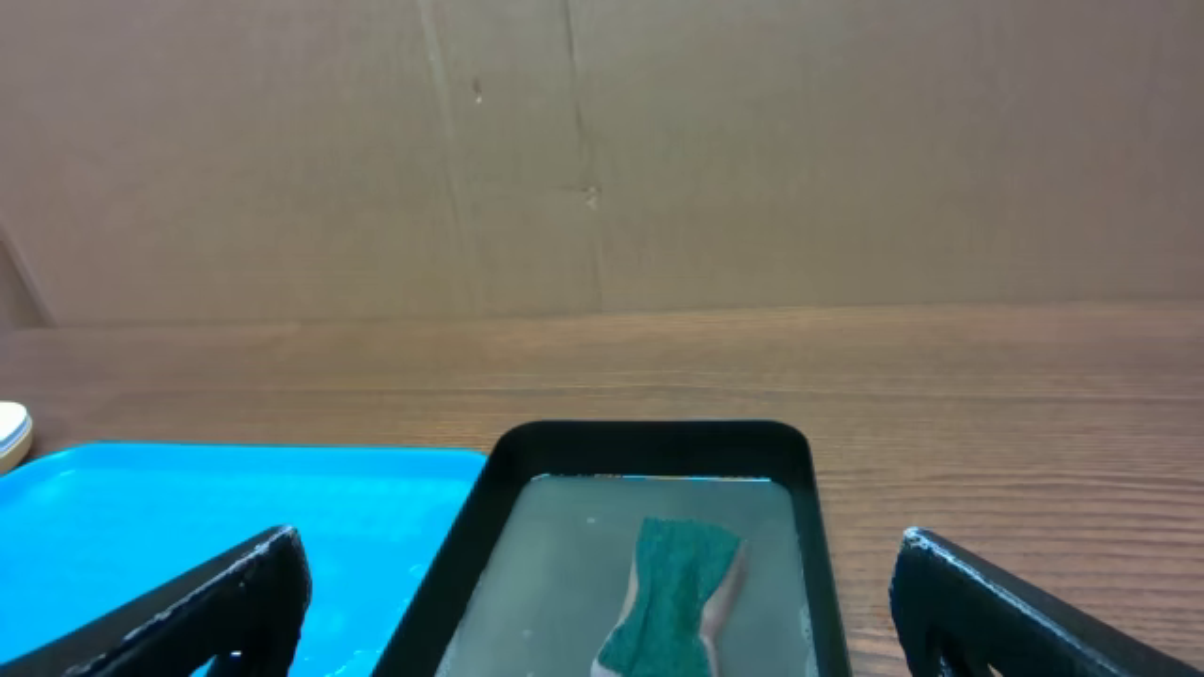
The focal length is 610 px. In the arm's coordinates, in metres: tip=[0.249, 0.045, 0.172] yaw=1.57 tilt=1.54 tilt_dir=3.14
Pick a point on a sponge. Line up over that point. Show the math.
Sponge: at (670, 593)
Spot straight below the gripper: below the image
Error right in the image ~ 0.014 m
Error up in the image ~ 0.130 m
Image right, in the arm's axes = (cos(yaw), sin(yaw)) = (cos(1.57), sin(1.57)) = (0.001, 1.000)
Image up, in the arm's axes = (-sin(yaw), cos(yaw)) = (-1.000, 0.001)
Move = error right * image right + error up * image up = 0.014 * (0.001, 1.000) + 0.130 * (-1.000, 0.001) = (-0.130, 0.014) m
New position = tip + move = (0.249, 0.045) + (-0.130, 0.014) = (0.119, 0.059) m
Distance to move = sqrt((-0.130)**2 + 0.014**2) = 0.131 m
Lined up to begin with (within 0.02 m)? 0.131 >= 0.02, so no
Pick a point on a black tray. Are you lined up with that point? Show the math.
Black tray: at (648, 442)
Spot straight below the gripper: below the image
Error right in the image ~ 0.012 m
Error up in the image ~ 0.249 m
Image right, in the arm's axes = (cos(yaw), sin(yaw)) = (cos(1.57), sin(1.57)) = (0.001, 1.000)
Image up, in the arm's axes = (-sin(yaw), cos(yaw)) = (-1.000, 0.001)
Move = error right * image right + error up * image up = 0.012 * (0.001, 1.000) + 0.249 * (-1.000, 0.001) = (-0.249, 0.012) m
New position = tip + move = (0.249, 0.045) + (-0.249, 0.012) = (0.000, 0.057) m
Distance to move = sqrt((-0.249)**2 + 0.012**2) = 0.249 m
Lined up (within 0.02 m)? 0.249 >= 0.02, so no
